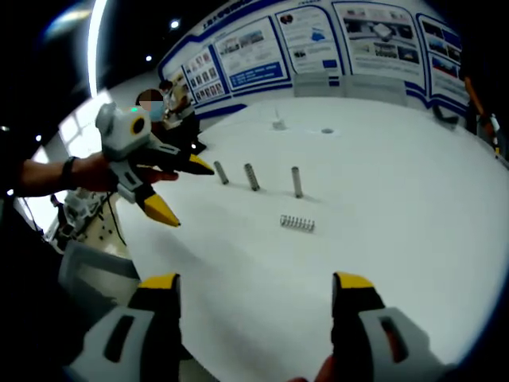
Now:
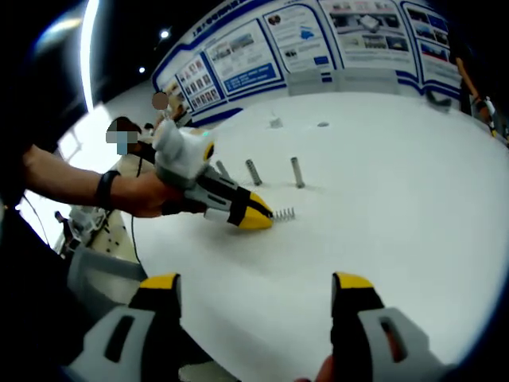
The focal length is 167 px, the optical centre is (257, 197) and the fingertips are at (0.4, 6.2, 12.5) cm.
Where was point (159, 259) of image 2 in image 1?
[151, 257]
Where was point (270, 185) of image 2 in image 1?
[268, 191]
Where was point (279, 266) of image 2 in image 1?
[277, 271]
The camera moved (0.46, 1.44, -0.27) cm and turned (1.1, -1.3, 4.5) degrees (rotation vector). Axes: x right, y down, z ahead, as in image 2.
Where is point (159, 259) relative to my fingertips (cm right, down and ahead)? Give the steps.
Same point in image 1: (151, 257)
Lens distortion: too large to triangulate
Depth by eye ≈ 28.0 cm
Right of the camera ≈ -19.8 cm
Down from the camera ≈ 12.6 cm
Offset = (right, down, depth) − fingertips = (-19.8, 12.6, 28.0) − (0.4, 6.2, 12.5) = (-20.2, 6.4, 15.5) cm
Between the fingers? no
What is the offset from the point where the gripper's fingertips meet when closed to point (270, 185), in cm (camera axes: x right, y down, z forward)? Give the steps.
Same point in image 1: (268, 191)
Lens distortion: small
Without the rotation = (268, 191) rotated by (-1.1, 1.3, -4.5) degrees = (271, 193)
Disparity in y = 193 − 185 = 8 px, too small to triangulate
Depth by eye ≈ 33.0 cm
Right of the camera = (x − centre x) × depth ÷ focal length = (270 − 257) × 33.0 ÷ 167 = 2.6 cm
Down from the camera = (y − centre y) × depth ÷ focal length = (185 − 197) × 33.0 ÷ 167 = -2.4 cm
Offset = (right, down, depth) − fingertips = (2.6, -2.4, 33.0) − (0.4, 6.2, 12.5) = (2.2, -8.6, 20.5) cm
Between the fingers? no
